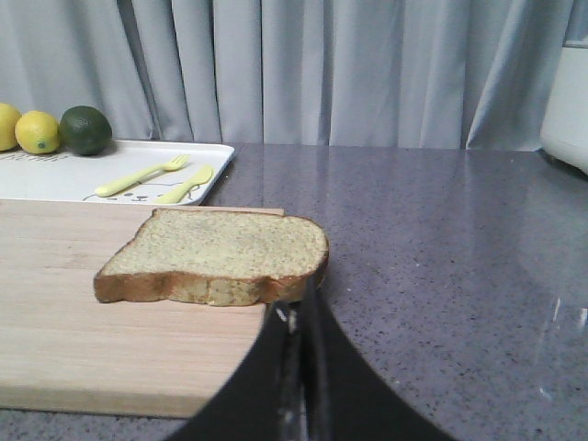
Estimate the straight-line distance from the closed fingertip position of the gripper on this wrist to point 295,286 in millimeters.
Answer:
163

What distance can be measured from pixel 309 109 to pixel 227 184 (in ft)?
0.88

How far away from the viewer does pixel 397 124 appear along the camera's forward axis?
29.81 inches

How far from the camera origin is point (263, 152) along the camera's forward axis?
72.2 centimetres

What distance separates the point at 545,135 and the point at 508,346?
1.571ft

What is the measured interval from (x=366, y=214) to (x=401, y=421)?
1.368 feet

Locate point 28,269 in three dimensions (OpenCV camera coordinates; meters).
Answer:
(-0.183, 0.041, 0.317)

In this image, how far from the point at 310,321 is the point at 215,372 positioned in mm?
144

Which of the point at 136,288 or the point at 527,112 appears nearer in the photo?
the point at 136,288

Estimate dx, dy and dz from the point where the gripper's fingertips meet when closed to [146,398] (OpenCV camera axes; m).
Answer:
(-0.071, 0.056, 0.097)

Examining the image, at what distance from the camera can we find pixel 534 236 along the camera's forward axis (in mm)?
431

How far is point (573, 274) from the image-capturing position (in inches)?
14.31

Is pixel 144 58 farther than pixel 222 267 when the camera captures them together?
Yes

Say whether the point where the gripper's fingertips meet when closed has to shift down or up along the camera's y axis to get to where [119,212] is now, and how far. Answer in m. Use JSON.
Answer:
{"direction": "up", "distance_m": 0.029}

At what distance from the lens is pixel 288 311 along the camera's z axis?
104mm

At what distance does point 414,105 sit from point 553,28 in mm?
217

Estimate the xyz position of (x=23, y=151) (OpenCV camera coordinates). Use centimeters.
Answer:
(-39.2, -8.6, 66.8)

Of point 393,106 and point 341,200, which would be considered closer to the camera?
point 341,200

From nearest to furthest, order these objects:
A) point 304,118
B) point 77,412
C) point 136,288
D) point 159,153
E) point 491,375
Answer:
1. point 77,412
2. point 491,375
3. point 136,288
4. point 159,153
5. point 304,118

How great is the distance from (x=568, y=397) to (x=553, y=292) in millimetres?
115

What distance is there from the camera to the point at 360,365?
8.1cm

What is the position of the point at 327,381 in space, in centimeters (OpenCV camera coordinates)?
(0.6, 2.9, 7.6)

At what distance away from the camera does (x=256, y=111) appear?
0.77m

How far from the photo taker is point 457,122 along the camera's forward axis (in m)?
0.74

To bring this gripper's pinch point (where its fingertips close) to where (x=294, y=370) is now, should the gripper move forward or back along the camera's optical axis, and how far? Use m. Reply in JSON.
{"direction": "back", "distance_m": 0.031}

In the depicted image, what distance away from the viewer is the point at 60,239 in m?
0.36

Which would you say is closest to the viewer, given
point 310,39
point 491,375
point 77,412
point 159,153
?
point 77,412
